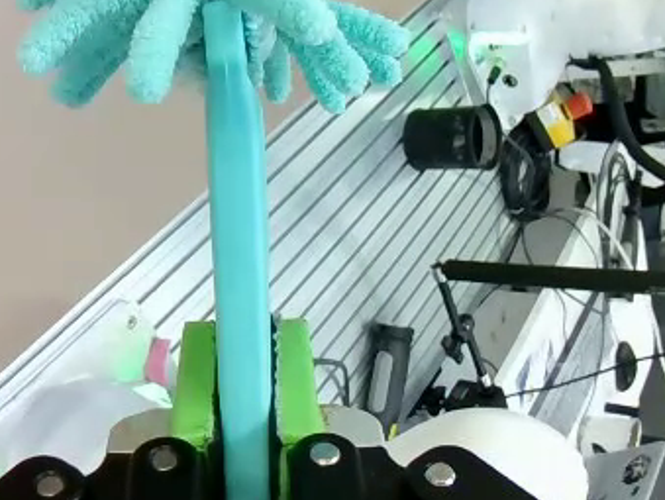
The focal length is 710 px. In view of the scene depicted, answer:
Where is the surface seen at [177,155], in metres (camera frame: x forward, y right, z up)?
(0.451, -0.100, 0.061)

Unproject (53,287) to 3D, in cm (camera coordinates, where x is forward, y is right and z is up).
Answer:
(38.9, -15.9, -2.4)

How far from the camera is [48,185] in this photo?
0.381 m

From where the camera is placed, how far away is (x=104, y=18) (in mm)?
117

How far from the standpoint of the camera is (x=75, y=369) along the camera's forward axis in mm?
553

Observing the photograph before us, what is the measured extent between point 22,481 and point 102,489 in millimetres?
13

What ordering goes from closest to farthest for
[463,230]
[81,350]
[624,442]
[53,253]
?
1. [53,253]
2. [81,350]
3. [463,230]
4. [624,442]

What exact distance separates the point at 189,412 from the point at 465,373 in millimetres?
854

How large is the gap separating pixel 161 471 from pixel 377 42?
8.5cm

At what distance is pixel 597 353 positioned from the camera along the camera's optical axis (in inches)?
46.73

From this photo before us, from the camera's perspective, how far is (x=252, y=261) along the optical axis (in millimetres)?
119

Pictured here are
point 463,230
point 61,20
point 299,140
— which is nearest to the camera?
point 61,20

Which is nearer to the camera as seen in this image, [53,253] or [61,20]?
[61,20]

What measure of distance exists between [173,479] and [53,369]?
485mm

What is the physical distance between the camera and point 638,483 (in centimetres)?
95.2

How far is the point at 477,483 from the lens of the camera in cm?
10.6

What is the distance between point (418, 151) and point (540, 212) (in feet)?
1.279

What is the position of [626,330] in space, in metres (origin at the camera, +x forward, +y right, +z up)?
(1.353, 0.595, -0.169)

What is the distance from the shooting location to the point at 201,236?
0.655 m

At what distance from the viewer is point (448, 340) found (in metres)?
0.875

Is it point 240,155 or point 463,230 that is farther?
point 463,230

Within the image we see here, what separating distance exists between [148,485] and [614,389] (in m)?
1.399

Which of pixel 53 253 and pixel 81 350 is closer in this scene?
pixel 53 253
